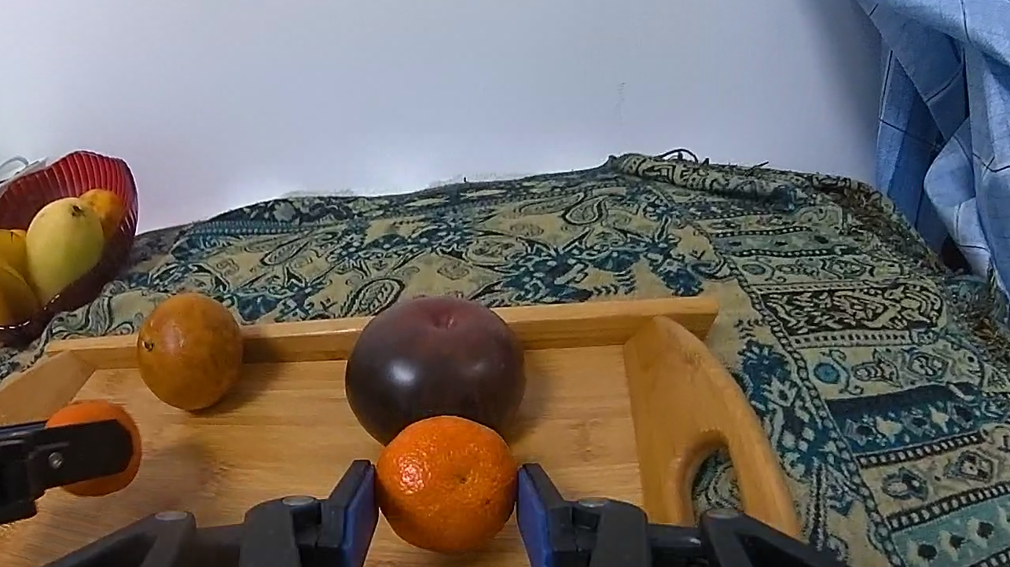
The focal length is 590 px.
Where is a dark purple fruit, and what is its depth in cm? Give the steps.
Pixel: (430, 354)
Opposite edges: (346, 375), (524, 360)
Size in the image = √((524 − 346)² + (375 − 360)²) = 179 px
Physical size ≈ 6.5 cm
Distance from the camera = focal length × physical size ÷ size in the image = 590 × 6.5 ÷ 179 = 21.4 cm
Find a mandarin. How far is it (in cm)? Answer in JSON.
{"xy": [447, 471], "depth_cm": 13.5}
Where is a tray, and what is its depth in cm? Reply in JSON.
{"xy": [626, 400], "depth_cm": 22.3}
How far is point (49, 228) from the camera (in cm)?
39.2
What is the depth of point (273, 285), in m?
0.383
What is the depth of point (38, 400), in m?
0.275
